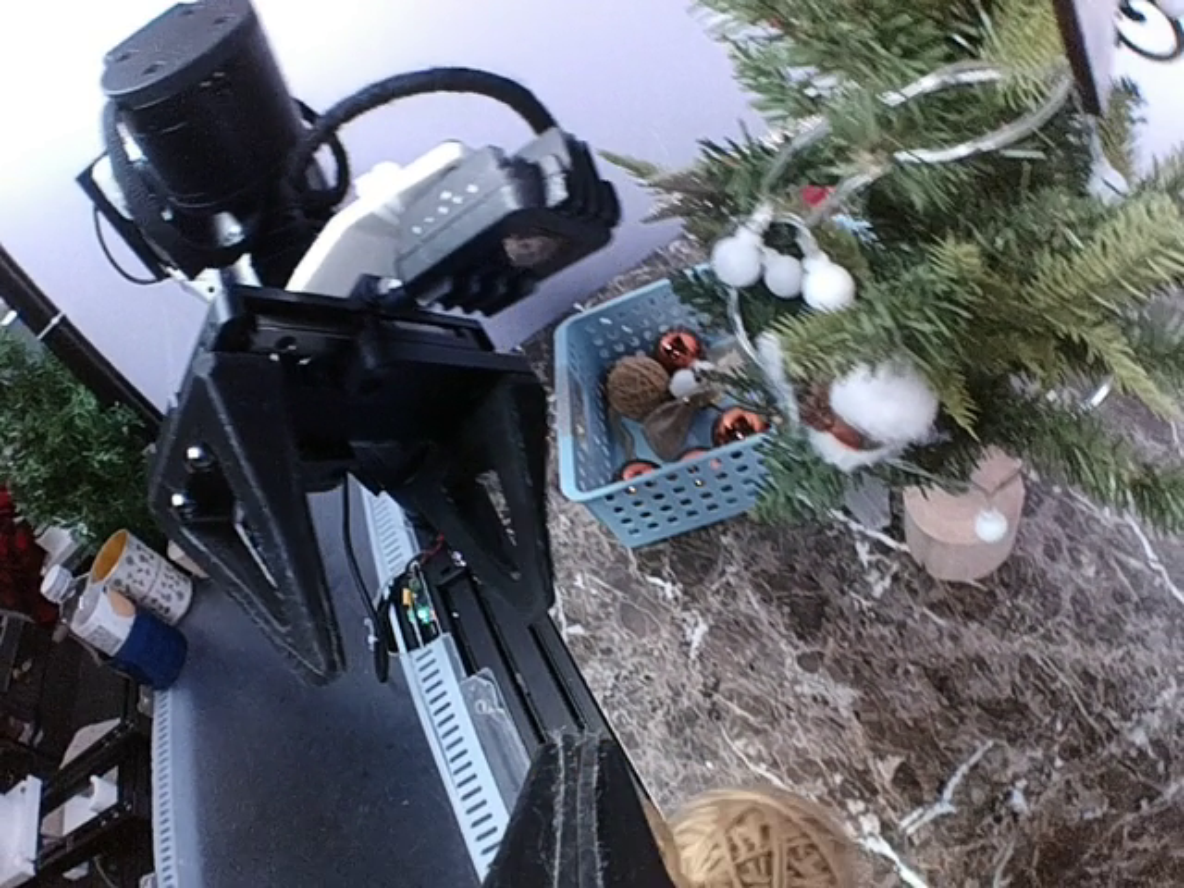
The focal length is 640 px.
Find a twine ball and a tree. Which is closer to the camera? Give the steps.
Twine ball: pixel (639, 380), depth ~ 52.0 cm
Tree: pixel (1009, 282), depth ~ 14.9 cm
Depths: 14.9 < 52.0
Closer to the camera: tree
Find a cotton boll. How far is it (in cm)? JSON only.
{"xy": [890, 402], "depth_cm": 17.3}
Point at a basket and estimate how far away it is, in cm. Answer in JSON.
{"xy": [692, 494], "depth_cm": 42.5}
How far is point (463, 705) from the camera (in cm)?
44.3
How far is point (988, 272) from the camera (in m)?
0.147
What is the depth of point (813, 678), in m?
0.349
